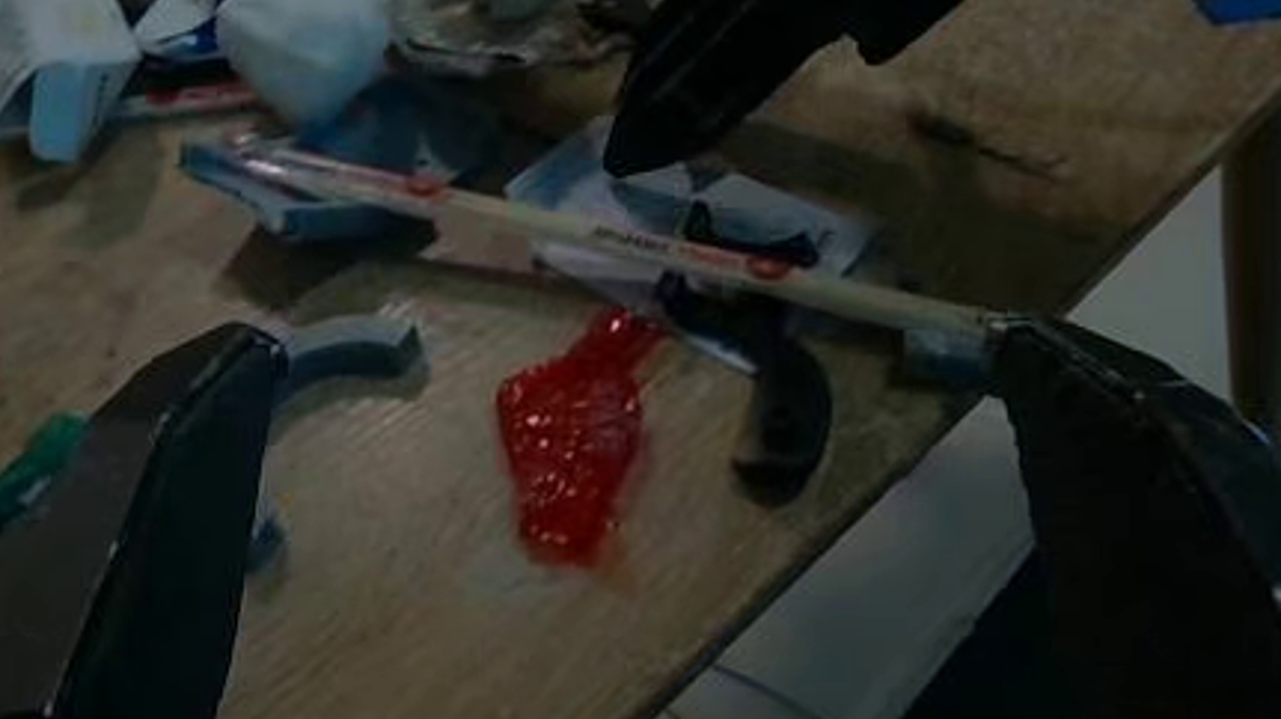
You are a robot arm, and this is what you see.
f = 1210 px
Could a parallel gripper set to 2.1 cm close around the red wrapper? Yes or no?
No
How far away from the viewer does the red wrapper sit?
27.2 cm
